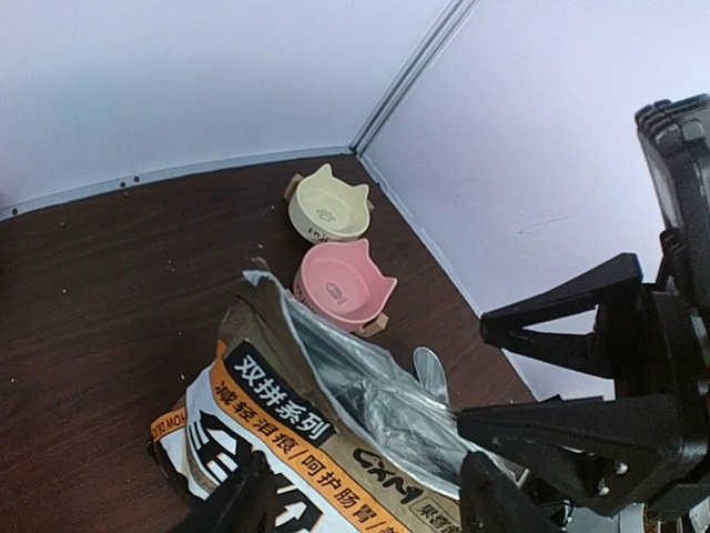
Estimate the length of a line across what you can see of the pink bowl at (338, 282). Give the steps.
Physical span ≈ 12.8 cm
Edge pixels: (306, 254), (385, 303)
Span in the image = √((385 − 306)² + (303 − 254)²) = 93 px
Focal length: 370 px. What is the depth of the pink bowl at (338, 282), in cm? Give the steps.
Depth = focal length × physical span ÷ span in the image = 370 × 12.8 ÷ 93 = 50.9 cm
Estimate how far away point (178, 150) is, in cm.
51.2
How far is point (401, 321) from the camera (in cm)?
59.0
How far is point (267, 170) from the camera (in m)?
0.627
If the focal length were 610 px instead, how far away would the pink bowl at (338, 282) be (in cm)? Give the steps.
Depth = focal length × physical span ÷ span in the image = 610 × 12.8 ÷ 93 = 84.0 cm
